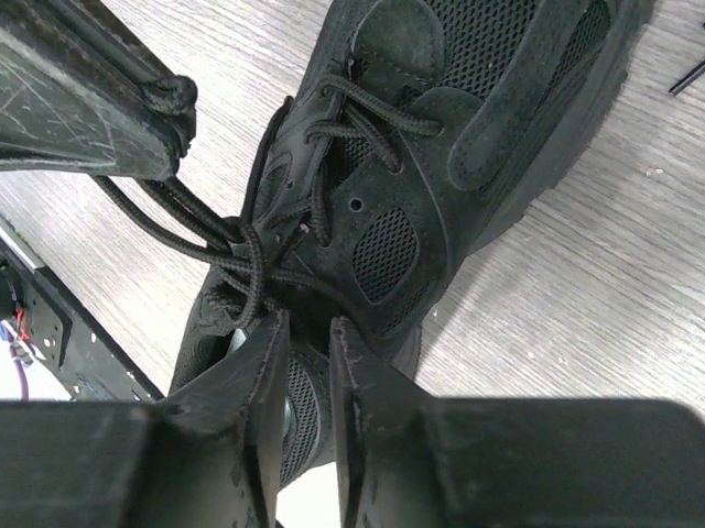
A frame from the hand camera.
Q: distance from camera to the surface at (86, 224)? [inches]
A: about 14.9 inches
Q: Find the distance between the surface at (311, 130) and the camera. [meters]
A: about 0.154 meters
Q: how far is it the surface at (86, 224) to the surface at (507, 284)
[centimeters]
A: about 33.5 centimeters
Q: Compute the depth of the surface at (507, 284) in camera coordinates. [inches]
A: about 8.3 inches
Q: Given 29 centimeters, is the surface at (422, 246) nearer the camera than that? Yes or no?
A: yes
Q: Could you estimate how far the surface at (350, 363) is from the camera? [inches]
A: about 3.8 inches
